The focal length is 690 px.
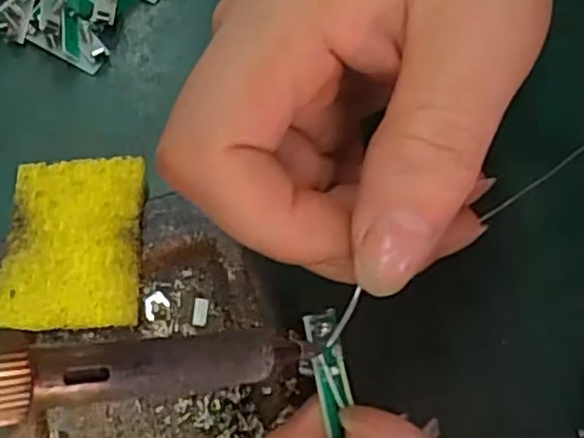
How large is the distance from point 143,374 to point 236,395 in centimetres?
2.8

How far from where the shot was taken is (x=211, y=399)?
20.4 centimetres

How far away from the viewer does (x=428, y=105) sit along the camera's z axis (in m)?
0.134

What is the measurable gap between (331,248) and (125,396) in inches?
3.78

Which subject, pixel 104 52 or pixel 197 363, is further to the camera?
pixel 104 52

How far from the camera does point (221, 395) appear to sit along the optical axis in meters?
0.204

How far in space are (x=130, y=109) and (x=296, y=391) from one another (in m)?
0.118

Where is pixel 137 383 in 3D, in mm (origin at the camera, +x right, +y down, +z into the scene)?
(-45, 47, 204)

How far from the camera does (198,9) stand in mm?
271

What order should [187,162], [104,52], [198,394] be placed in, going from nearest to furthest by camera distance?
1. [187,162]
2. [198,394]
3. [104,52]

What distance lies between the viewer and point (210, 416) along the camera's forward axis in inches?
7.95

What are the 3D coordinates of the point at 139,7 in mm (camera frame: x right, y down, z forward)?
(-62, -85, 266)

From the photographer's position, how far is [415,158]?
0.439 feet

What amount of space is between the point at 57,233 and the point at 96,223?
1.2cm

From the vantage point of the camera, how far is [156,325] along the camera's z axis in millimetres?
211

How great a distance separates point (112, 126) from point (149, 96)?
0.018 meters

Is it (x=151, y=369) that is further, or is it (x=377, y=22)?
(x=151, y=369)

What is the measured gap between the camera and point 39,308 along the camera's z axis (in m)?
0.194

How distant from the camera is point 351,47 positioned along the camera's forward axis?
0.141 meters

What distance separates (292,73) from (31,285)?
111mm

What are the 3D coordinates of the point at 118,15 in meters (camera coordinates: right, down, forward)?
(-0.069, -0.081, 0.261)

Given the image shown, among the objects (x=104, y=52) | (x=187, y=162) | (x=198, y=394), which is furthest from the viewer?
(x=104, y=52)
